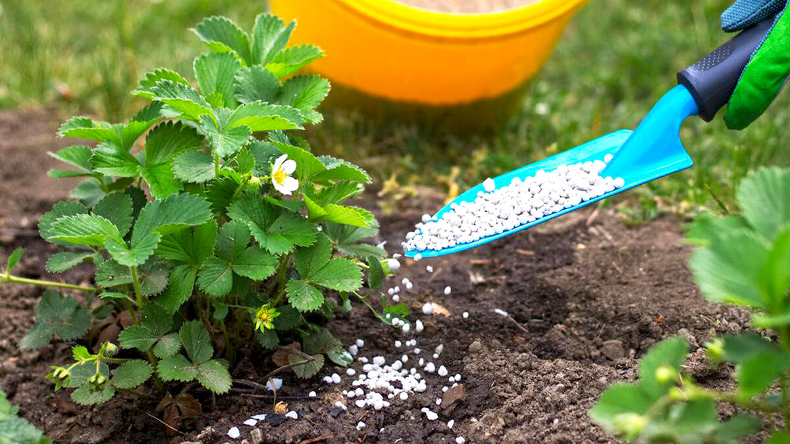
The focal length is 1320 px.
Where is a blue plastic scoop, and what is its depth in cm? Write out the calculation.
Position in the image: (642, 141)
Opposite edges: (408, 254), (771, 20)
Apparent size = √((771 − 408)² + (254 − 20)²) = 432 px
Real size ≈ 27.7 cm
Depth = focal length × real size / apparent size = 1320 × 27.7 / 432 = 84.6 cm
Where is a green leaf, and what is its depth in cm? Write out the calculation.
Position in the image: (731, 268)
Opposite edges: (717, 301), (748, 231)
Apparent size = √((748 − 717)² + (301 − 231)²) = 77 px
Real size ≈ 3.5 cm
Depth = focal length × real size / apparent size = 1320 × 3.5 / 77 = 60.0 cm
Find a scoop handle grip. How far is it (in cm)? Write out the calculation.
Position in the image: (722, 70)
Opposite edges: (694, 100), (771, 16)
Apparent size = √((771 − 694)² + (100 − 16)²) = 114 px
Real size ≈ 7.2 cm
Depth = focal length × real size / apparent size = 1320 × 7.2 / 114 = 83.4 cm
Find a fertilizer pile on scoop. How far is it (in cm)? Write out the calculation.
Position in the image: (512, 205)
Opposite edges: (401, 243), (621, 179)
Apparent size = √((621 − 401)² + (243 − 179)²) = 229 px
Real size ≈ 14.5 cm
Depth = focal length × real size / apparent size = 1320 × 14.5 / 229 = 83.6 cm
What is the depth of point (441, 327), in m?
0.847
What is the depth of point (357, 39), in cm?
104.2
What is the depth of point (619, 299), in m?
0.855
